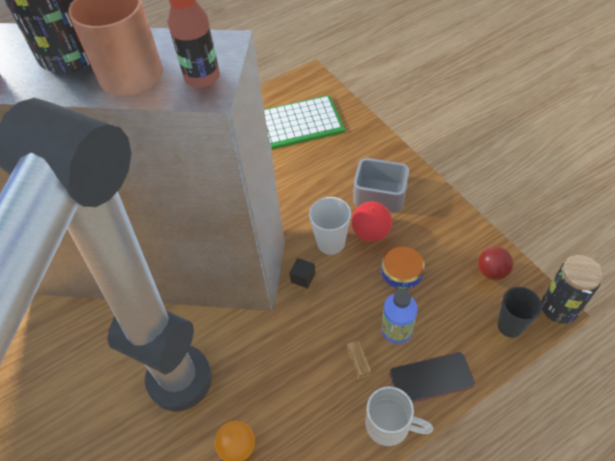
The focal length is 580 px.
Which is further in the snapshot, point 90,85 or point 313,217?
point 313,217

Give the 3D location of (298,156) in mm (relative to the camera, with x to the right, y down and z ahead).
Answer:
(-22, -177, 1365)

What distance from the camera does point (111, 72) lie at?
0.703 metres

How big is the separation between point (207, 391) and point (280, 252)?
0.308m

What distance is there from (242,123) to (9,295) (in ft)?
1.219

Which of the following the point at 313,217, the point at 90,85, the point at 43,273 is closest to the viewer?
the point at 43,273

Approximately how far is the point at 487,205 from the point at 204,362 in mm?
1392

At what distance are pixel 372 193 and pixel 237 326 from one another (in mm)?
393

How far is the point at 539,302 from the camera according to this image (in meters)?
1.012

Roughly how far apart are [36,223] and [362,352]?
0.661m

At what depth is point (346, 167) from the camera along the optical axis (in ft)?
4.383

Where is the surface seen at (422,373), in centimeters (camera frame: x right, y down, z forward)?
(20.7, 25.8, 103.4)

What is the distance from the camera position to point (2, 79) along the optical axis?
2.501 ft

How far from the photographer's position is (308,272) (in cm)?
113.4

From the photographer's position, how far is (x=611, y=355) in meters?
1.744

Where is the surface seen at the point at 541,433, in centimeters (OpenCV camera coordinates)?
(66.5, 57.8, 162.4)

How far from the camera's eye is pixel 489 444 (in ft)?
5.302

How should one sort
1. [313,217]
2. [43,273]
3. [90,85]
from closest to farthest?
[43,273] → [90,85] → [313,217]

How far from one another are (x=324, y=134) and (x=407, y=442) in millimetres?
730

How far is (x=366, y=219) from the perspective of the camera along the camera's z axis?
1.158 metres

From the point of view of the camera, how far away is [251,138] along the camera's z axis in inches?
32.89

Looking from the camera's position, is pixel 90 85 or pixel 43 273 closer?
pixel 43 273
